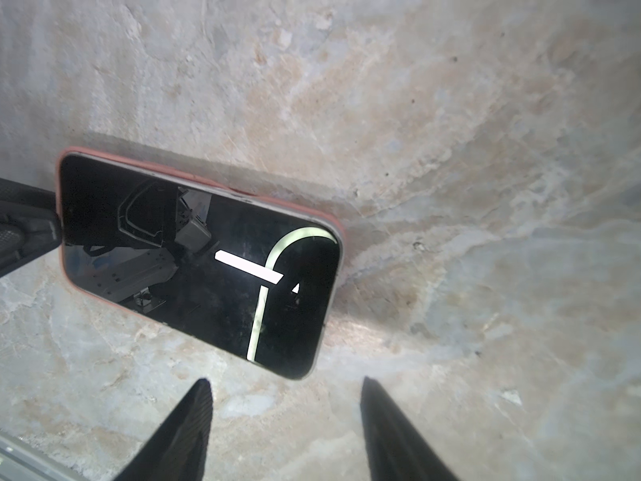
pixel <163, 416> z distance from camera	16.0 cm
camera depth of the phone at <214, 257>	12.1 cm
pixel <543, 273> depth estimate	11.8 cm
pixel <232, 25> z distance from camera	11.0 cm
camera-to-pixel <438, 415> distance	13.6 cm
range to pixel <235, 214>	11.6 cm
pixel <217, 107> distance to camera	11.7 cm
